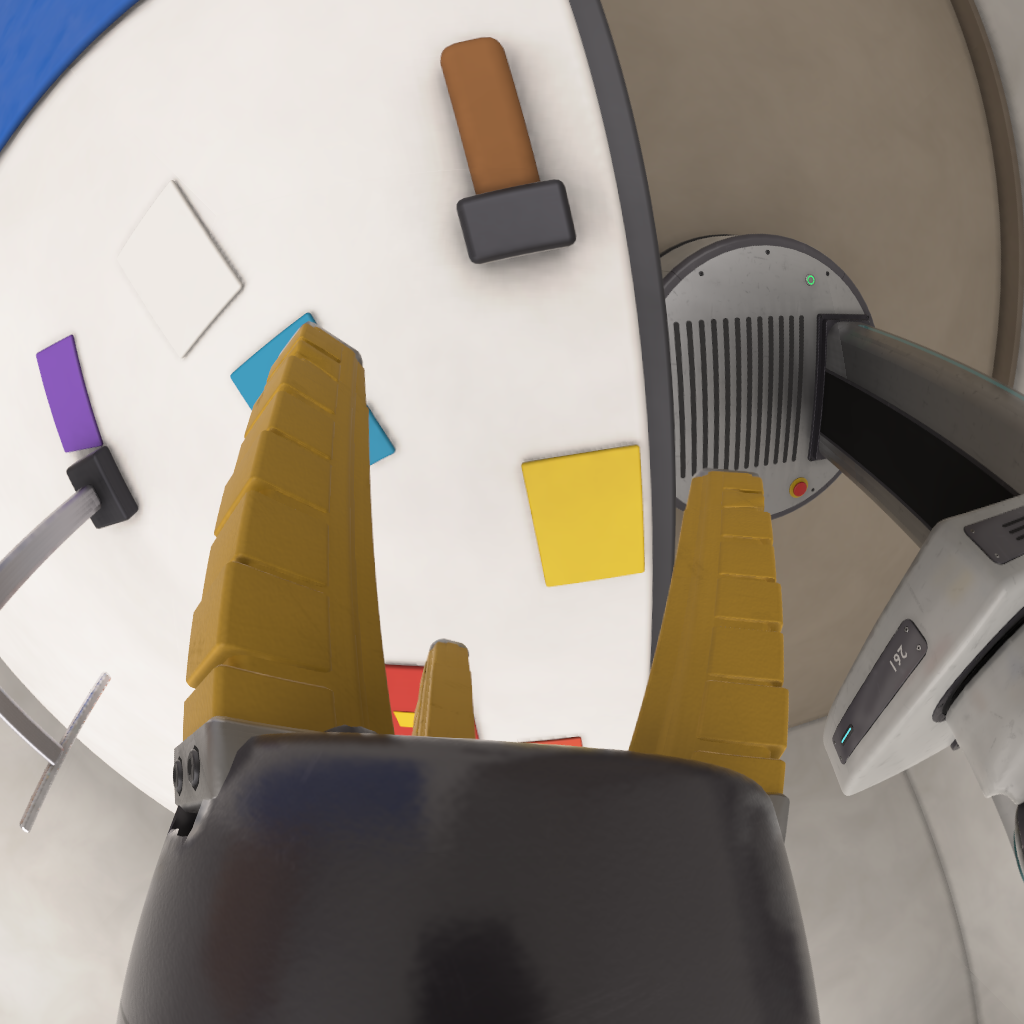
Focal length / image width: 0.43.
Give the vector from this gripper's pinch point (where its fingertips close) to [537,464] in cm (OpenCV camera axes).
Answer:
(1.7, -2.7, 9.6)

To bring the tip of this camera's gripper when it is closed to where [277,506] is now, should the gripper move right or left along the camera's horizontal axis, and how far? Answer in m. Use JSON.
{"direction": "left", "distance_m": 0.029}

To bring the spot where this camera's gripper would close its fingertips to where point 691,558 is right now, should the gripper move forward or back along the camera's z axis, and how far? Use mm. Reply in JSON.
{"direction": "back", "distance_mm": 43}

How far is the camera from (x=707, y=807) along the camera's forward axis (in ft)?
0.093

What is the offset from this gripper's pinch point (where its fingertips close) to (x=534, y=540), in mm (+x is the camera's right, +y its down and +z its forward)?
(17, 15, 128)

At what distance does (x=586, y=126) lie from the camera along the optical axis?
0.142m

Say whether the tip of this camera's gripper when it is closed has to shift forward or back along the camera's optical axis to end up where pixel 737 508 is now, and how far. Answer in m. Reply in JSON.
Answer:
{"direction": "back", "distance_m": 0.034}

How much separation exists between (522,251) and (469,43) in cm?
10.4

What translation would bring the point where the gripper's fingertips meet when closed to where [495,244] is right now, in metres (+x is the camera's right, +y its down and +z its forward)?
(-0.003, -0.108, 0.017)

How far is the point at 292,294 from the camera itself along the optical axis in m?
0.185

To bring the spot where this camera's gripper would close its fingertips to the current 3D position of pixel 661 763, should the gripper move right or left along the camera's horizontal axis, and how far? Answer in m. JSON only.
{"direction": "right", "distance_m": 0.016}

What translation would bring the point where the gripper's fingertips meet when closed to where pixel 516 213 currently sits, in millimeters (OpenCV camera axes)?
(5, -119, 9)

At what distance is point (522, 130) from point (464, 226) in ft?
0.167

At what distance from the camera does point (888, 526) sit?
110.4 cm

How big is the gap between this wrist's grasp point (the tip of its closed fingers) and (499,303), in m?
0.114

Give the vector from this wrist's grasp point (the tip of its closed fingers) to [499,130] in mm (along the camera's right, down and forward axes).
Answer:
(-1, -155, -6)

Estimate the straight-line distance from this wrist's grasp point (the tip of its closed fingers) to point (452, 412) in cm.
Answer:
10.4

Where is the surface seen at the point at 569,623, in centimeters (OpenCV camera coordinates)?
(4.1, 7.9, 30.2)

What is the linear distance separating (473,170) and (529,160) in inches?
0.92

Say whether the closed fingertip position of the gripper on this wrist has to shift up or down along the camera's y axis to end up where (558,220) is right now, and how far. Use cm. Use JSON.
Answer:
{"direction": "up", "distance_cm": 11.7}
